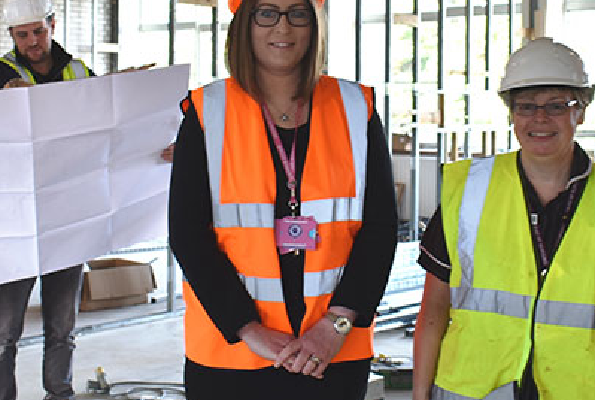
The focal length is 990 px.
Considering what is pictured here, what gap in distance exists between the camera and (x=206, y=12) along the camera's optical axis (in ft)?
58.5

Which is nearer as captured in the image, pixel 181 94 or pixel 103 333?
pixel 181 94

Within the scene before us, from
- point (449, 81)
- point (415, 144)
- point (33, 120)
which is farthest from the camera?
point (449, 81)

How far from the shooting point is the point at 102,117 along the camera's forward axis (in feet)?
13.7

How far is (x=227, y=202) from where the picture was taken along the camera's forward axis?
2191 millimetres

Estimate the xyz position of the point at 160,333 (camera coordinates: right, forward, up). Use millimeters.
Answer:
(-944, 6832, -920)

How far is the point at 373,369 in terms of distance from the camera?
546cm

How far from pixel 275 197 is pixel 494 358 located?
588mm

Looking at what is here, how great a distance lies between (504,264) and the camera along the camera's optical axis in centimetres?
211

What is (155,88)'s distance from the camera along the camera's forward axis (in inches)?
170

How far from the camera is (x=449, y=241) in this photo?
2173mm

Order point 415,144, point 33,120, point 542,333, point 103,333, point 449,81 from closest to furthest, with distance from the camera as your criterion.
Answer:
point 542,333
point 33,120
point 103,333
point 415,144
point 449,81

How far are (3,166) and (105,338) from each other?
2.86 meters

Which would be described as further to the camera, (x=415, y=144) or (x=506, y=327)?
(x=415, y=144)

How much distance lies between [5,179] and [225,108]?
208 centimetres

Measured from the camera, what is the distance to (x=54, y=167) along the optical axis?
4.13 meters

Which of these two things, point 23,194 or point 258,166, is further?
point 23,194

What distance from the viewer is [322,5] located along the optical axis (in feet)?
7.48

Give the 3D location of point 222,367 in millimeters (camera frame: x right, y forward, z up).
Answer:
(-165, 2193, -372)

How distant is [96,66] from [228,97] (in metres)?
16.3

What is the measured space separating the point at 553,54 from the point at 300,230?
26.3 inches

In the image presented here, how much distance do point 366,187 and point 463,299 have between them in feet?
1.14

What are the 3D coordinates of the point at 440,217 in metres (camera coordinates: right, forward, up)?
(0.32, 2.20, -0.04)
